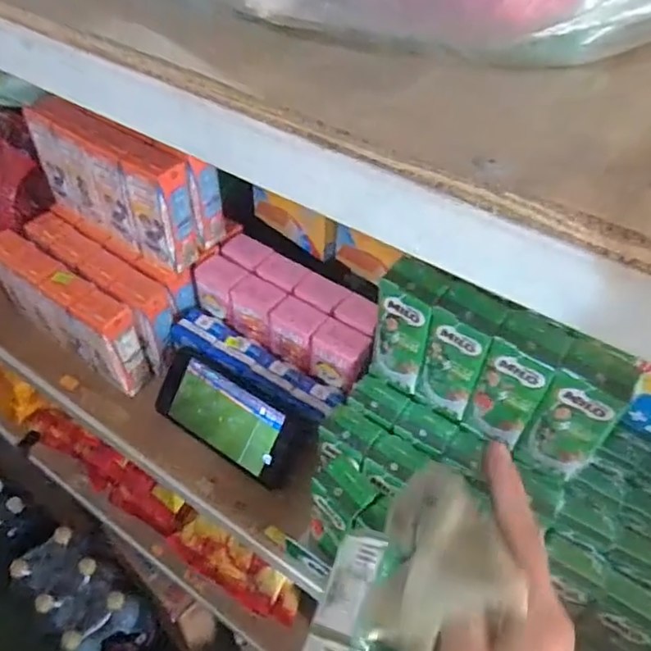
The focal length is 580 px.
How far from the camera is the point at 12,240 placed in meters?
0.657

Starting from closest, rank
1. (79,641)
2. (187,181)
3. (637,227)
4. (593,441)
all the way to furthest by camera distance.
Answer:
(637,227) < (593,441) < (187,181) < (79,641)

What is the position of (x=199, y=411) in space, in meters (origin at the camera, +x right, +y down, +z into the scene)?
(-0.133, 0.091, 0.613)

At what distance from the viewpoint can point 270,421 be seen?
579mm

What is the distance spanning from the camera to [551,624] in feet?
0.852

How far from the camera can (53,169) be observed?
643 mm

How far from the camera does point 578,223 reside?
176 millimetres

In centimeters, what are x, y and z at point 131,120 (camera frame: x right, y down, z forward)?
(-9.1, -9.6, 27.2)

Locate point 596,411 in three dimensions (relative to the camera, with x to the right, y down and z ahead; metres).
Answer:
(0.183, 0.058, 0.391)

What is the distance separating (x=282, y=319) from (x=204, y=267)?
11.3 cm

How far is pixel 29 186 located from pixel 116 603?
828 mm

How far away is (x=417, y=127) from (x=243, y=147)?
7.3 centimetres

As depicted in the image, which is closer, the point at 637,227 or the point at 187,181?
the point at 637,227

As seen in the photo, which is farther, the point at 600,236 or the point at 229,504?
the point at 229,504

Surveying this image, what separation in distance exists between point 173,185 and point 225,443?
0.859ft

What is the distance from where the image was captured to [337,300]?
59.5 centimetres

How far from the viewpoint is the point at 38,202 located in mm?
691

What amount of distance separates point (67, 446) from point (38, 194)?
475 millimetres

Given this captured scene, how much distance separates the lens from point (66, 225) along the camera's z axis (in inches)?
26.57

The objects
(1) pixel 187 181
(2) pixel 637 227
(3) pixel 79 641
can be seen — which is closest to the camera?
(2) pixel 637 227

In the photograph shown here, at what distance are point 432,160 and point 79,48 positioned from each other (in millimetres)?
184

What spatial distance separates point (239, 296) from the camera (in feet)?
1.983
